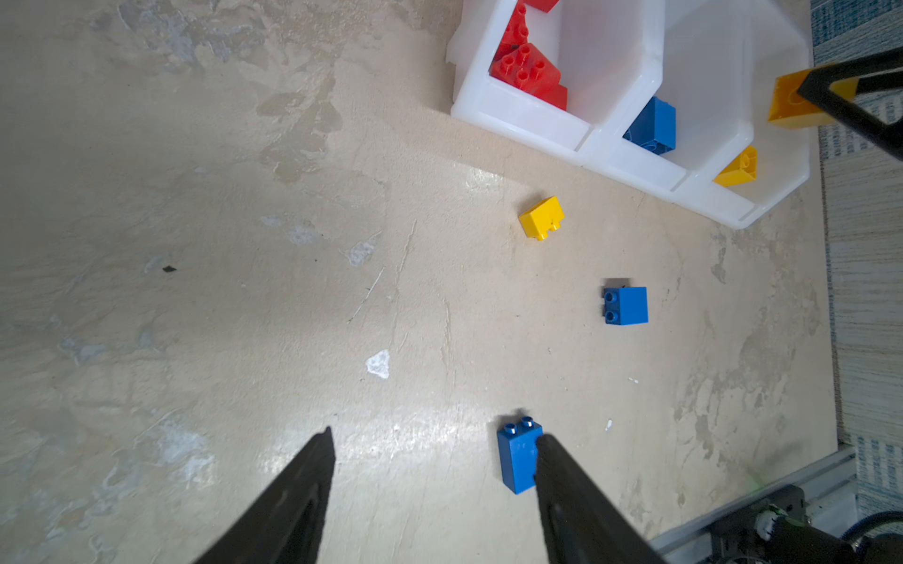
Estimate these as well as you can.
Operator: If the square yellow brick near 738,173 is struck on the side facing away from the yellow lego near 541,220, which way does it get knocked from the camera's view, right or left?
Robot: left
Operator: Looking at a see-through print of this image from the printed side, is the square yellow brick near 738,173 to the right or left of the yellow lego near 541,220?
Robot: right
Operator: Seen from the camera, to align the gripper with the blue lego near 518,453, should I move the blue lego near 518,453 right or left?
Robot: left
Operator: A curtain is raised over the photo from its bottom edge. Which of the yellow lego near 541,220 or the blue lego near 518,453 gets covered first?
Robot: the blue lego
